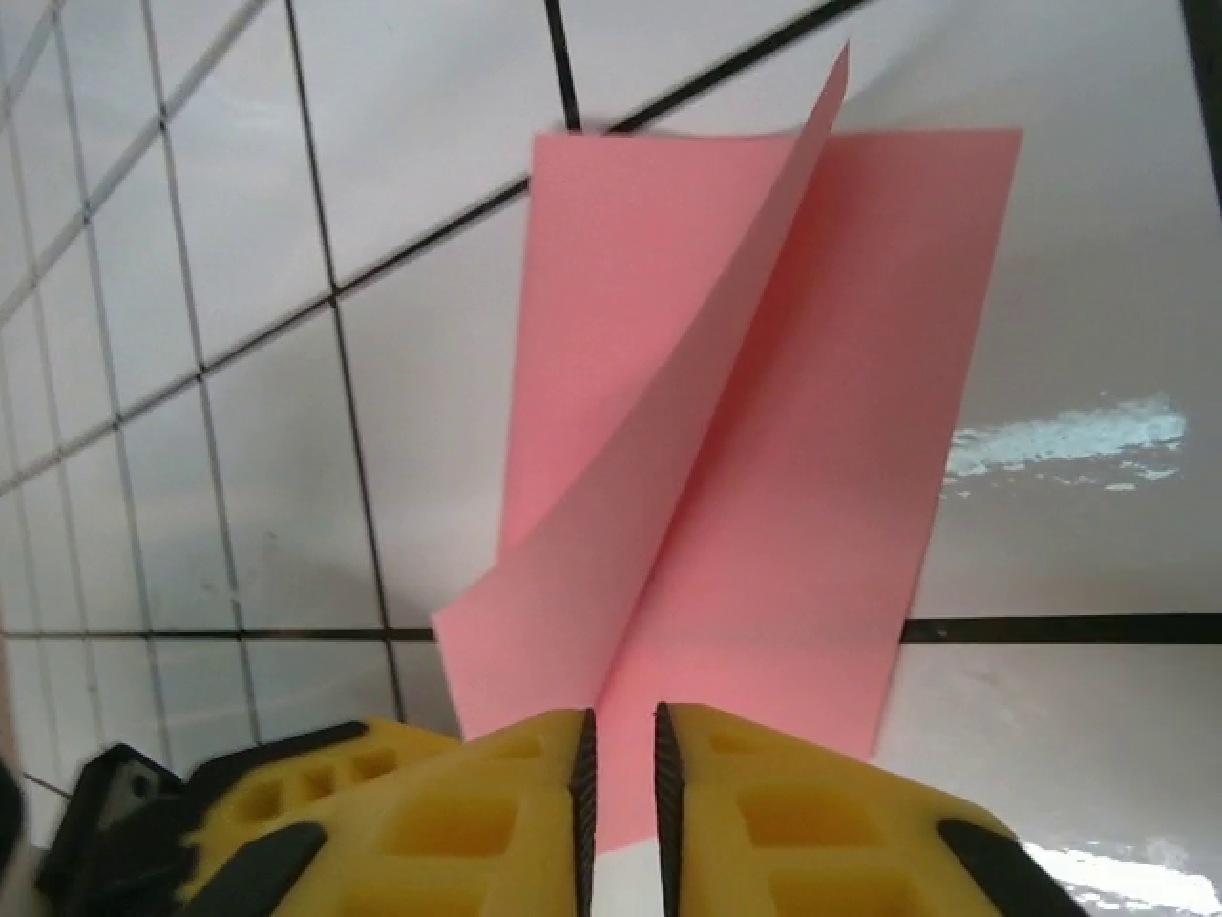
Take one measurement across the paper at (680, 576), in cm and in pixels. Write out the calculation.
Real size ≈ 14.5 cm
Endpoints: (620, 845), (780, 136)
Size in the image = √((780 − 620)² + (845 − 136)²) = 727 px
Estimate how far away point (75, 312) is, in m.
0.379
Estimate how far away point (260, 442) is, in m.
0.259
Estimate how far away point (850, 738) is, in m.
0.128
